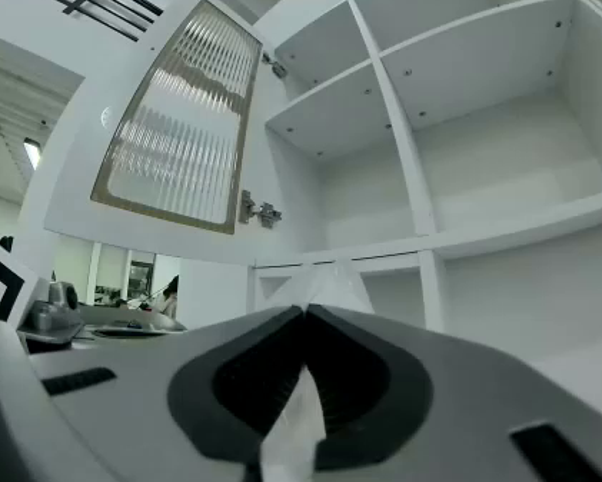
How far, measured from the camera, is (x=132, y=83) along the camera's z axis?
0.737 feet

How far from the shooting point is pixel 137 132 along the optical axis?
0.241 meters

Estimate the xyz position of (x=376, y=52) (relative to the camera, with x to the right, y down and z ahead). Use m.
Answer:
(0.132, -0.319, 0.273)

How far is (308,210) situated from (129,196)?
382mm

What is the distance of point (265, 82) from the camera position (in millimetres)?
456

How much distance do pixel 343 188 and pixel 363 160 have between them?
0.293 ft

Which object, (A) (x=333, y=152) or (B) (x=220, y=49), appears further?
(A) (x=333, y=152)

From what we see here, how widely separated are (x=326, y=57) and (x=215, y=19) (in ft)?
1.062

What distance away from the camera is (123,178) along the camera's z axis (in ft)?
0.747

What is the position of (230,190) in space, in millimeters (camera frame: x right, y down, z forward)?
(-123, -85, 360)

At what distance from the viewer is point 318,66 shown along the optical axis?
0.513m

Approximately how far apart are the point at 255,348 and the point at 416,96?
18.65 inches

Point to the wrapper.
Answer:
(290, 446)

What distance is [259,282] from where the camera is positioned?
1.236 feet

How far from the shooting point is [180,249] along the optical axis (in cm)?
28.2

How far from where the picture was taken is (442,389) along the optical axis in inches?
1.82

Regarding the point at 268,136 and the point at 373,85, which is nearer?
the point at 373,85
